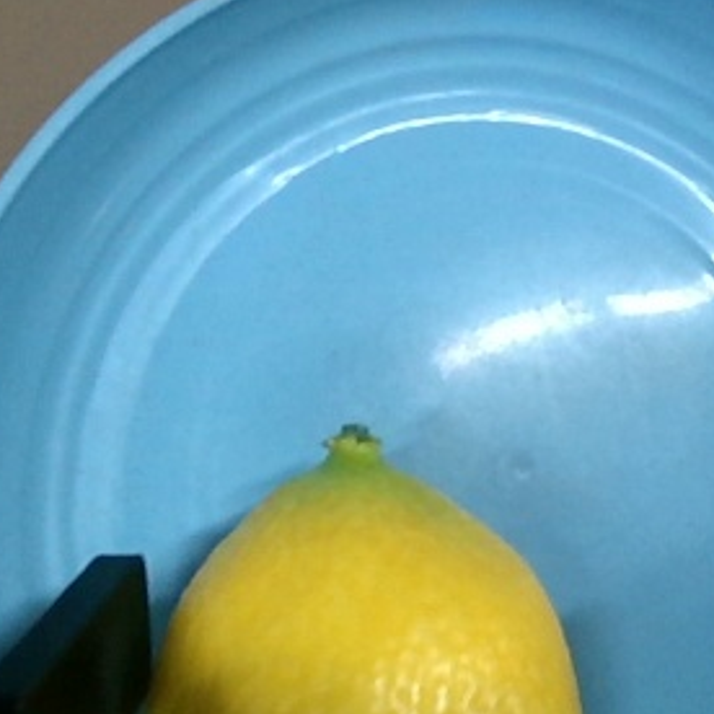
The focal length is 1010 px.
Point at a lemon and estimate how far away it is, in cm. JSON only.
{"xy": [368, 671], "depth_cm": 12.1}
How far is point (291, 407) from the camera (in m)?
0.175
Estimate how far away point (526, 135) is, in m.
0.196
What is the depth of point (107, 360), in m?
0.166
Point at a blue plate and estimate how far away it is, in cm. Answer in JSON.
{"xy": [707, 174], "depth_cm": 20.0}
